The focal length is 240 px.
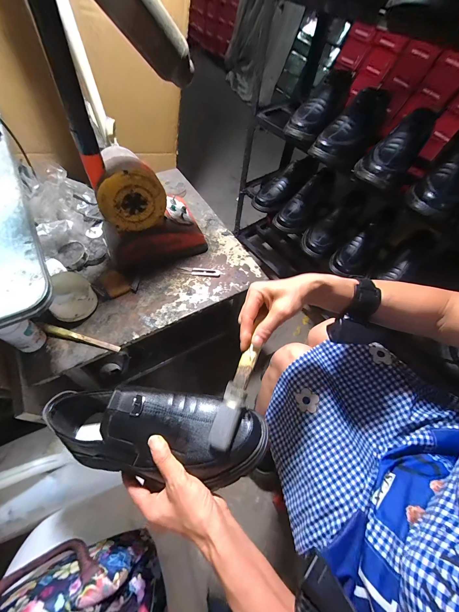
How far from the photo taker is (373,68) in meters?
1.56

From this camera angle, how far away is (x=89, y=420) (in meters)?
0.38

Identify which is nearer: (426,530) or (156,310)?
(426,530)

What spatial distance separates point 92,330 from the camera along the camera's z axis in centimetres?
51.1

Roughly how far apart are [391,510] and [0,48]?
1.12m

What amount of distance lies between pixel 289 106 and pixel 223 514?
97.1cm

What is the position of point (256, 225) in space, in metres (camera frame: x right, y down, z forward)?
(0.127, -0.374, 1.133)

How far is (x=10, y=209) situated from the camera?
1.371 ft

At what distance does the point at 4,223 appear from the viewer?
15.82 inches

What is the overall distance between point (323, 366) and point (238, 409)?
236 millimetres

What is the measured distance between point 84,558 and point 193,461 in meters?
0.22

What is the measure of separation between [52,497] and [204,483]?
0.33m

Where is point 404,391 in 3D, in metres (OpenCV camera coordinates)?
(0.289, 0.141, 0.403)

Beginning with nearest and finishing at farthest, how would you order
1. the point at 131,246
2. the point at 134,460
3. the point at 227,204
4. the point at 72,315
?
the point at 134,460, the point at 72,315, the point at 131,246, the point at 227,204

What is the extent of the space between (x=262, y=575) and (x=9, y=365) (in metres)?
0.49

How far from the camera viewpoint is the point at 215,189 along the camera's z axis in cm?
152.7

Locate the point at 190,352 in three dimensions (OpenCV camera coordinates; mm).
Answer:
(-125, 150, 785)

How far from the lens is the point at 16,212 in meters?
0.41

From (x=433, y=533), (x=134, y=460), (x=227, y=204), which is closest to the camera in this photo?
(x=433, y=533)

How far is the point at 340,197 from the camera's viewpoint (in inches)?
31.74

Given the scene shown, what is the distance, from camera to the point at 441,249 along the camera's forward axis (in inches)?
26.35

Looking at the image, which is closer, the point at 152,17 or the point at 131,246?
the point at 152,17

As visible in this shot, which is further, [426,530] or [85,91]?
[85,91]
